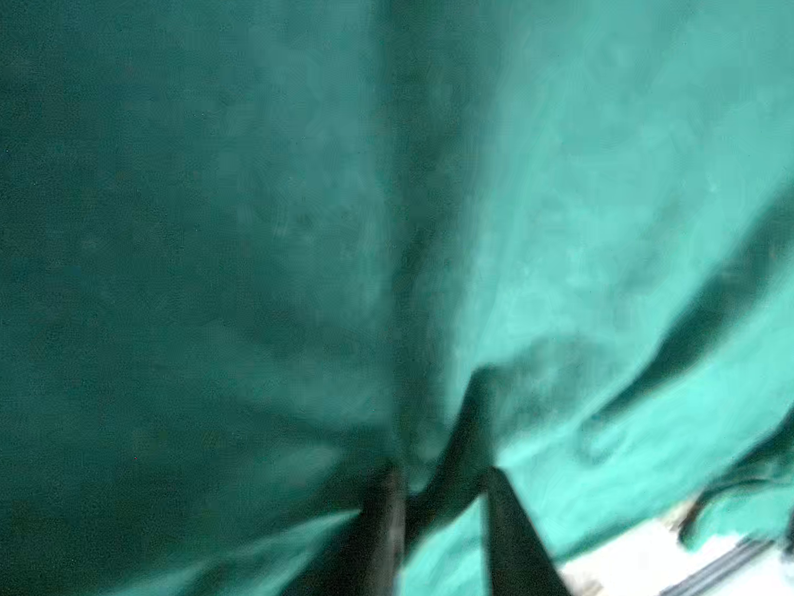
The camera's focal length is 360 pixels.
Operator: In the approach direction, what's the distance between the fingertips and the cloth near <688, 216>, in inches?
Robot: 1 in
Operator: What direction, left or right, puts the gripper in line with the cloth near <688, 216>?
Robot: Right
